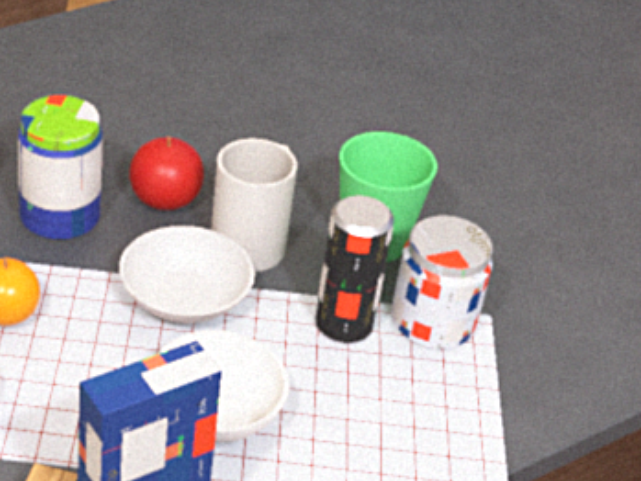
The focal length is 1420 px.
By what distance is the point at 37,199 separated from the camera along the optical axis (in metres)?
1.320

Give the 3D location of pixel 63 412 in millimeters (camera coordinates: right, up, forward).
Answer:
(-215, -145, 1183)

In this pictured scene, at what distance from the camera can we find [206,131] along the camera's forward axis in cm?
152.1

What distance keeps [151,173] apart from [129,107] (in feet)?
0.649

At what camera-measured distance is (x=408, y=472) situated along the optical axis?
1.183m

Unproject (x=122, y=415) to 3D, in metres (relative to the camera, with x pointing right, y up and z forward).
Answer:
(-0.135, -0.120, 0.963)

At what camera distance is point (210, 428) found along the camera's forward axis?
1.031 m

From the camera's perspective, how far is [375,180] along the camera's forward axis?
55.34 inches

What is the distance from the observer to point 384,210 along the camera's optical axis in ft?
4.032

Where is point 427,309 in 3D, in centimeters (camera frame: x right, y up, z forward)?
(9.2, -6.0, 126.8)

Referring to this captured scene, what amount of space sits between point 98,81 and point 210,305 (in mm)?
388

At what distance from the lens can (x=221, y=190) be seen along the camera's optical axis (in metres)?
1.312

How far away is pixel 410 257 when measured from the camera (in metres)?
1.264

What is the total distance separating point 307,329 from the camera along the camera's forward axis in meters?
1.299
